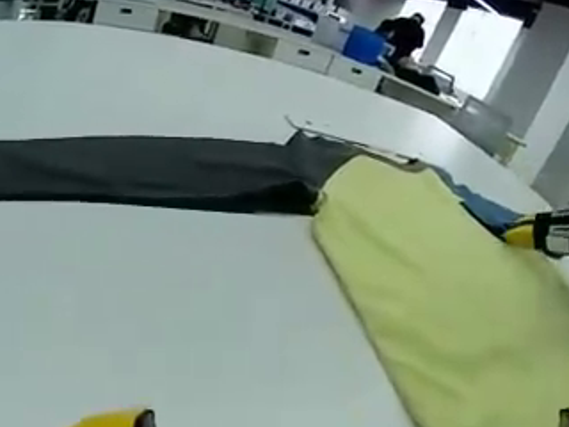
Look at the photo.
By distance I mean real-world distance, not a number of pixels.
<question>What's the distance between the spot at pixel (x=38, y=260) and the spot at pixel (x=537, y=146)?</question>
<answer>The straight-line distance between the spot at pixel (x=38, y=260) and the spot at pixel (x=537, y=146) is 178.5 in.</answer>
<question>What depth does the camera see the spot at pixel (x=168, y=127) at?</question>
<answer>The spot at pixel (x=168, y=127) appears at a camera distance of 14.7 in.</answer>
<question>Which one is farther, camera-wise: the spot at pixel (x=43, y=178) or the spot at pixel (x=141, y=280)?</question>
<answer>For the spot at pixel (x=43, y=178) versus the spot at pixel (x=141, y=280), the deeper object is the spot at pixel (x=43, y=178).</answer>
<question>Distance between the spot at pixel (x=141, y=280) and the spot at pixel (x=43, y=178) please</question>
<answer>The 3D distance between the spot at pixel (x=141, y=280) and the spot at pixel (x=43, y=178) comes to 5.0 in.</answer>
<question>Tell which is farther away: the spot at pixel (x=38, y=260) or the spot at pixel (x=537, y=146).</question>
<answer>Of the two, the spot at pixel (x=38, y=260) and the spot at pixel (x=537, y=146), the farther is the spot at pixel (x=537, y=146).</answer>
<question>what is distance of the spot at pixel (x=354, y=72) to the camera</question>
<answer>From the look of it, the spot at pixel (x=354, y=72) is 93.3 in from the camera.</answer>
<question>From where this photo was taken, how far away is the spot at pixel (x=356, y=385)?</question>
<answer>In this image, the depth of the spot at pixel (x=356, y=385) is roughly 6.8 in.</answer>
